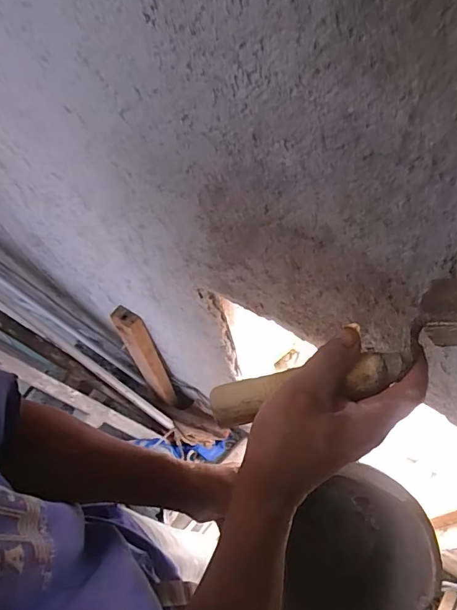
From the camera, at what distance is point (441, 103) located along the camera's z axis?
9.58 inches

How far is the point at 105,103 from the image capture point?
1.473 feet

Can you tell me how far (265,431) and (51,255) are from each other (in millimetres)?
842

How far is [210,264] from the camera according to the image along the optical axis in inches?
22.69

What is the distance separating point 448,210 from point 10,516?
1.105 ft

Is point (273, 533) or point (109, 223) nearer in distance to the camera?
point (273, 533)

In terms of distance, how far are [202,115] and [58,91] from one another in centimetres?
18.6

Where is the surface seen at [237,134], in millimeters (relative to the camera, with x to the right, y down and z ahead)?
(10, -127, 366)

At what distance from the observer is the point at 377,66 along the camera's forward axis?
0.253 metres

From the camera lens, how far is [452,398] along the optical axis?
45.7 centimetres

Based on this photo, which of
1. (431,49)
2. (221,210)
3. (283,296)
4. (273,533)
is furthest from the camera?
(283,296)

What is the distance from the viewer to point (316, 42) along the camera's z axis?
0.875 feet

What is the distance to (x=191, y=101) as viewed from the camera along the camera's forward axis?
0.371m

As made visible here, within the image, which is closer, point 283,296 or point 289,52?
point 289,52

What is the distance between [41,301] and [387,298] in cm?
117.0

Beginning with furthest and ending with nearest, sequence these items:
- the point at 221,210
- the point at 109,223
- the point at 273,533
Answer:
1. the point at 109,223
2. the point at 221,210
3. the point at 273,533

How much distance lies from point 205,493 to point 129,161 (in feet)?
1.175

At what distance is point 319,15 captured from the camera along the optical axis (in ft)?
0.834

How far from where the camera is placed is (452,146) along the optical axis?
0.256 m

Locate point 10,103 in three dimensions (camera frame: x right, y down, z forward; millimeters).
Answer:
(-232, -214, 567)

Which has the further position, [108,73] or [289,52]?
[108,73]

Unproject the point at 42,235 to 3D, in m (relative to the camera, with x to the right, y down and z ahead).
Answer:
(-0.341, -0.121, 0.926)

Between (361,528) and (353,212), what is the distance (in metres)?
0.518
